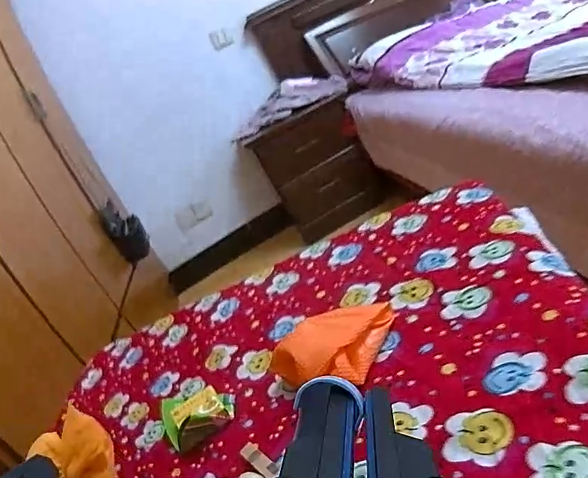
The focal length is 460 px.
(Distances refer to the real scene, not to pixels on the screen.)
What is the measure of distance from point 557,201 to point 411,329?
62.5cm

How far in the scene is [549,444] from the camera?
0.610 feet

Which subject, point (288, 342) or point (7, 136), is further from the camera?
point (7, 136)

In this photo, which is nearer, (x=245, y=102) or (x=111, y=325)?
(x=111, y=325)

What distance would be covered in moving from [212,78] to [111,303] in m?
1.14

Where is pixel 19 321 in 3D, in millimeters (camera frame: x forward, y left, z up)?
(855, 593, -159)

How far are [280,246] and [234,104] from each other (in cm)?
68.9

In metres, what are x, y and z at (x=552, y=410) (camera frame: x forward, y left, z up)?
(0.202, -0.133, -0.088)

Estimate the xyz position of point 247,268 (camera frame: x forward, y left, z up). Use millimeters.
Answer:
(2079, 210, -131)

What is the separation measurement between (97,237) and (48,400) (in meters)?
0.86

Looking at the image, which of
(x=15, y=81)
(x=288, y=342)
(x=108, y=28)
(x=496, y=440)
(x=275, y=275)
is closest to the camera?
(x=496, y=440)

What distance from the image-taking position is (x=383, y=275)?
1.331ft

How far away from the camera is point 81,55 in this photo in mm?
1852

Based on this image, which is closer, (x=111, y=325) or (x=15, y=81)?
(x=111, y=325)

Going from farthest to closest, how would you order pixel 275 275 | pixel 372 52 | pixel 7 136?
pixel 372 52 → pixel 7 136 → pixel 275 275

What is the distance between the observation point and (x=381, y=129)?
1.56 m

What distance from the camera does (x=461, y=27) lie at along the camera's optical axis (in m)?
1.66

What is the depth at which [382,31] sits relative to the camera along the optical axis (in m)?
1.96

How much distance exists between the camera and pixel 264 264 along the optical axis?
2017mm

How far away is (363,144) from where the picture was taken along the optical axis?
71.85 inches

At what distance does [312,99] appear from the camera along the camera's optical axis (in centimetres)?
183.7

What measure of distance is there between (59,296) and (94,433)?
3.398ft

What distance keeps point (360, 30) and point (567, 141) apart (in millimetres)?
1477
